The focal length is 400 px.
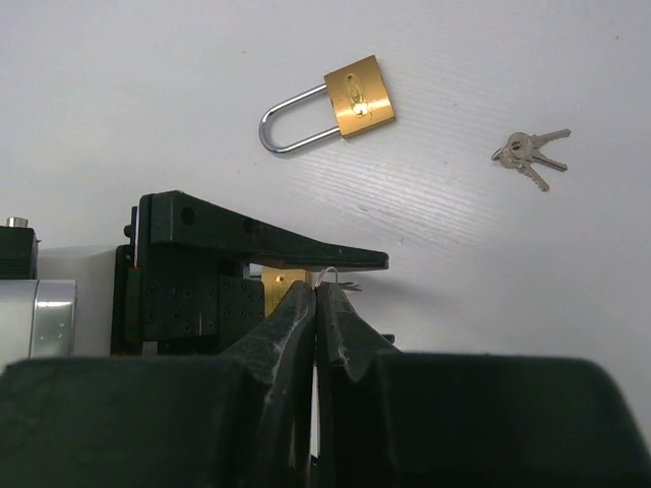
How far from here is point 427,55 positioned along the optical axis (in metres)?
0.320

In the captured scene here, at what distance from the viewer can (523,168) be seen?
0.292 metres

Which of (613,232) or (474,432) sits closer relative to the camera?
(474,432)

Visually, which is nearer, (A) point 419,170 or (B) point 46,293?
(B) point 46,293

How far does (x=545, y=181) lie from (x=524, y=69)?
0.087 meters

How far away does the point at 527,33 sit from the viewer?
0.299 metres

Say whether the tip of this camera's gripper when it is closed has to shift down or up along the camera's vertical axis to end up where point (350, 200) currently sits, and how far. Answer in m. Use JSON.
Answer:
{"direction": "up", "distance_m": 0.052}

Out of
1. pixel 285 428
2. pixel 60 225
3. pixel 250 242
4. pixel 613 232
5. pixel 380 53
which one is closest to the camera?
pixel 285 428

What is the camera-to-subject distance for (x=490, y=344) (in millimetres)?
290

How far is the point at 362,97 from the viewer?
1.040ft

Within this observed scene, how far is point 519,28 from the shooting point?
30.1 centimetres

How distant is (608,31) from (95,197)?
0.469m

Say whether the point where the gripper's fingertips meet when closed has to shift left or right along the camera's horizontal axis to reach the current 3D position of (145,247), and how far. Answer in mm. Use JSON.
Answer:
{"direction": "left", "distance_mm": 68}

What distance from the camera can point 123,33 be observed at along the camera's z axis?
0.413 metres

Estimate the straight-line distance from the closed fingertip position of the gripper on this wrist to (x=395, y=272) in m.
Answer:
0.175

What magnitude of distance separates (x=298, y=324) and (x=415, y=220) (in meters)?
0.232

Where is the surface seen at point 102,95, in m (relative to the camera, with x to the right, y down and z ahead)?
(-0.232, -0.153, 0.415)

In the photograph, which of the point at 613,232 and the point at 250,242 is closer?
the point at 250,242

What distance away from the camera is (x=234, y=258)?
188 mm

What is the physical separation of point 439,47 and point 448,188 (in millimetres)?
115

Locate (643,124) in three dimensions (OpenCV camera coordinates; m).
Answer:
(0.221, -0.081, 0.273)

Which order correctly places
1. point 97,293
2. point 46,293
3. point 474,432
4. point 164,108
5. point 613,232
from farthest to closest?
1. point 164,108
2. point 613,232
3. point 97,293
4. point 46,293
5. point 474,432

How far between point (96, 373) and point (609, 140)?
1.115 feet

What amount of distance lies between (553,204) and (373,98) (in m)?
0.156

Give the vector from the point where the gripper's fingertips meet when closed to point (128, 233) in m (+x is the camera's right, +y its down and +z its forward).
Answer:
(-0.084, -0.022, 0.028)

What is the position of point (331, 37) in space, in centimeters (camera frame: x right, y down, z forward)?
(0.7, -17.7, 34.5)

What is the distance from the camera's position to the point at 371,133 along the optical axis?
32.8cm
